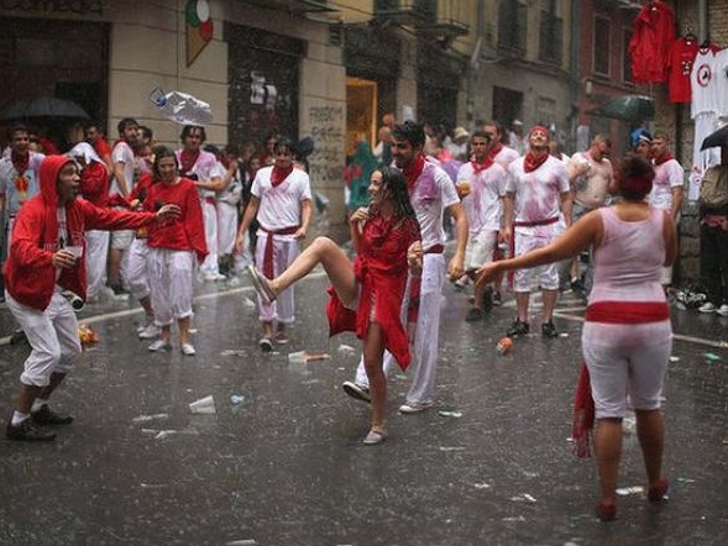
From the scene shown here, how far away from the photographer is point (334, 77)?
927 inches

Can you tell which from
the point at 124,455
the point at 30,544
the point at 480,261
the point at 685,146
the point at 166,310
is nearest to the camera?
the point at 30,544

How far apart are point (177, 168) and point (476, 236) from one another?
4.14 m

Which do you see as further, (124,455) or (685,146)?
(685,146)

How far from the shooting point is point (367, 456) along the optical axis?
6.10 metres

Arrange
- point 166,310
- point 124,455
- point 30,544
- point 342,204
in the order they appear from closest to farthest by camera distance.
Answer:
point 30,544 < point 124,455 < point 166,310 < point 342,204

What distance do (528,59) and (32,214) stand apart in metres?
26.7

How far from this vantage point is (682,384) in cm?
821

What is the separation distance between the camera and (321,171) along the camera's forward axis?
2322cm

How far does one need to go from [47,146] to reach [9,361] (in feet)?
14.9

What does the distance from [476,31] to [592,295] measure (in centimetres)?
2529

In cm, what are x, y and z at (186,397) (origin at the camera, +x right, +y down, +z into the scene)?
(-121, 84, 758)

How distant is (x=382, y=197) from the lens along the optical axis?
6.59 meters

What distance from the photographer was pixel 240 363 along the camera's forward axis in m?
8.88

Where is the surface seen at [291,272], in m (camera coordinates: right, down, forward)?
(-0.42, 0.00, 6.38)

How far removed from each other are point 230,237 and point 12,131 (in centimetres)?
485

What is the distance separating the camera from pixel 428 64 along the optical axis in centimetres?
2725

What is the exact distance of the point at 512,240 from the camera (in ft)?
35.1

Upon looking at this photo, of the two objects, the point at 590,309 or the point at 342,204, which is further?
the point at 342,204

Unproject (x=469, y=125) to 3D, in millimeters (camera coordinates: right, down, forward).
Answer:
(2779, -3907, 29498)

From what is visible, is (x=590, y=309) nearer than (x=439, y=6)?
Yes

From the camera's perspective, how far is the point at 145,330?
1007 centimetres

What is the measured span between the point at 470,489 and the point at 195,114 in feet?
22.7
